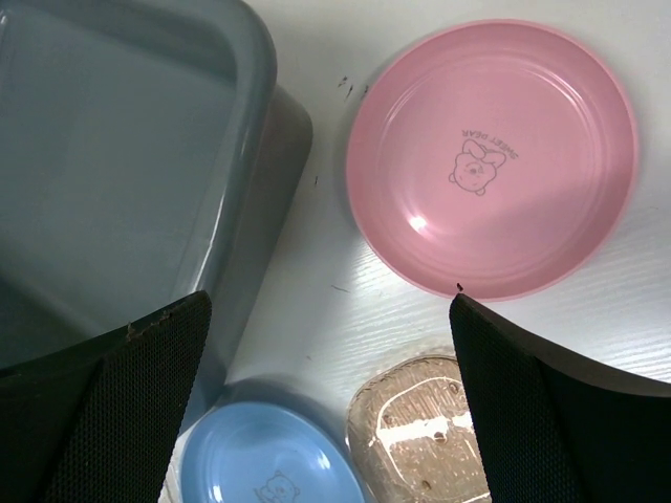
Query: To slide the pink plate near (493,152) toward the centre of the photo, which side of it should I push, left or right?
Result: Right.
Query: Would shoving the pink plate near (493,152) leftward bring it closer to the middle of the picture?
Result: Yes.
